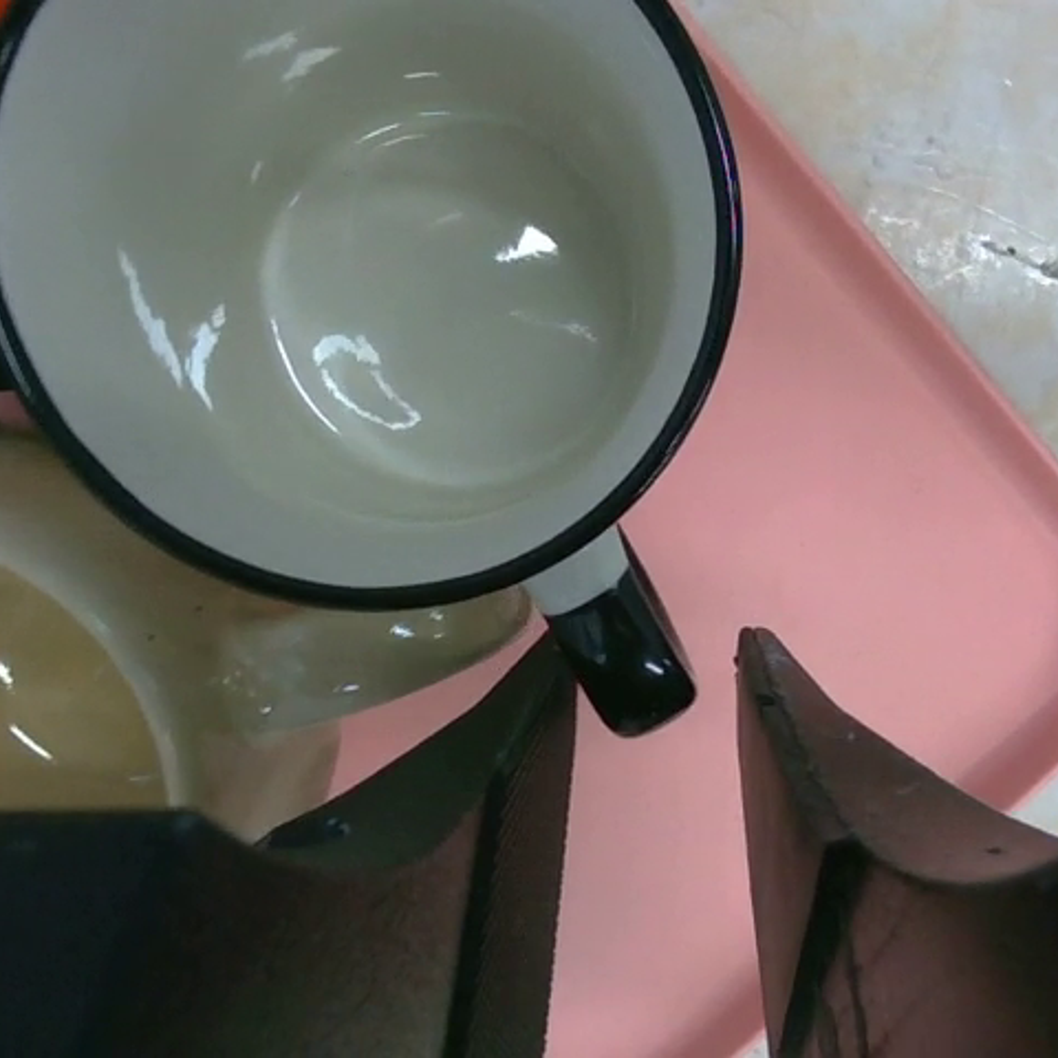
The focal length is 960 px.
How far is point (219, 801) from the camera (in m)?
0.13
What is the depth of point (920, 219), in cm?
21.3
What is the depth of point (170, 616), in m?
0.13
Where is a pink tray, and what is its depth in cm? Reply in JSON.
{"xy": [865, 519], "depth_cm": 22.0}
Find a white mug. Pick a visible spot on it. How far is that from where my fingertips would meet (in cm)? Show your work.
Where the fingertips would meet: at (657, 653), depth: about 14.9 cm
White mug: at (351, 221), depth: about 13.5 cm
Forward = object depth - fingertip depth = 13.5 - 14.9 = -1.4 cm
Right of the fingertips: about -4.4 cm
Down from the fingertips: about -6.3 cm
Distance = sqrt(forward^2 + right^2 + down^2) = sqrt((-1.4)^2 + (-4.4)^2 + (-6.3)^2) = 7.8 cm
